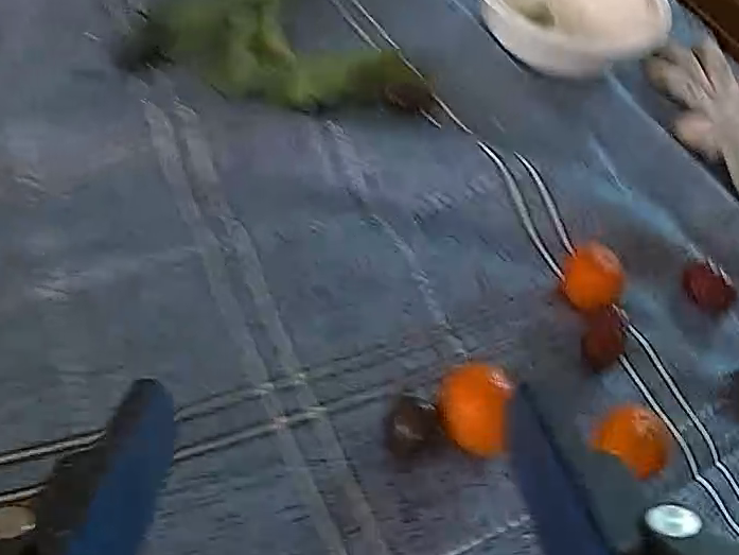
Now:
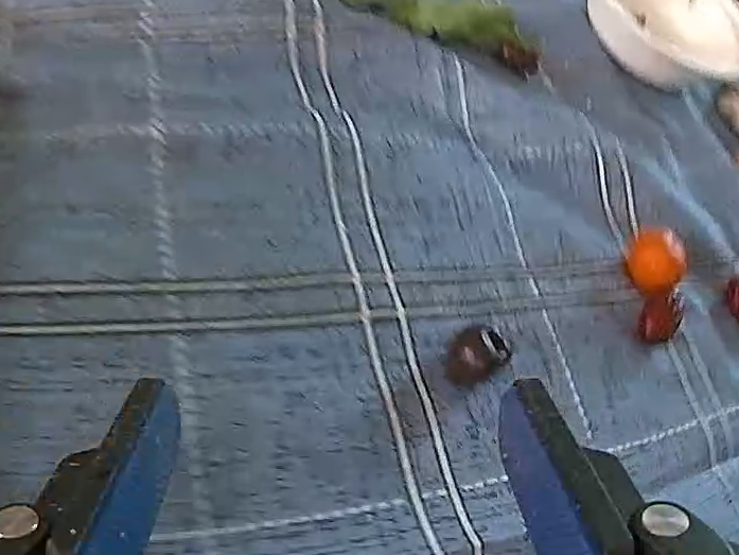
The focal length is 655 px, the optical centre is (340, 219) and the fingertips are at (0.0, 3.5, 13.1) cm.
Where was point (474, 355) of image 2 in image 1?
[409, 428]
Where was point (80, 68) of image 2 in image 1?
out of view
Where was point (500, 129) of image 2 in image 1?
[401, 185]
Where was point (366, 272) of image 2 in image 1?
[277, 379]
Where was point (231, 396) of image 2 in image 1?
[161, 532]
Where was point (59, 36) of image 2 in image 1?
out of view
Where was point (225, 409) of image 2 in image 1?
[157, 544]
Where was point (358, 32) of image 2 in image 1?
[240, 126]
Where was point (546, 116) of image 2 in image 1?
[448, 155]
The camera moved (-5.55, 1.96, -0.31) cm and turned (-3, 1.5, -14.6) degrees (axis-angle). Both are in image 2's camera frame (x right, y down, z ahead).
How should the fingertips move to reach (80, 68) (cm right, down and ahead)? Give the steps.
Same point in image 1: out of view, so can't triangulate
Depth: about 26.6 cm
Right of the camera: about -11.5 cm
Down from the camera: about -6.6 cm
Offset = (right, down, depth) - fingertips = (-11.5, -6.6, 26.6) - (0.0, 3.5, 13.1) = (-11.5, -10.1, 13.5) cm
Between the fingers? no
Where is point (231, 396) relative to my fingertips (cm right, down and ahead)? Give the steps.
Same point in image 1: (161, 532)
Lens distortion: too large to triangulate
Depth: about 20.8 cm
Right of the camera: about -3.6 cm
Down from the camera: about 5.8 cm
Offset = (right, down, depth) - fingertips = (-3.6, 5.8, 20.8) - (0.0, 3.5, 13.1) = (-3.6, 2.3, 7.7) cm
Between the fingers? no
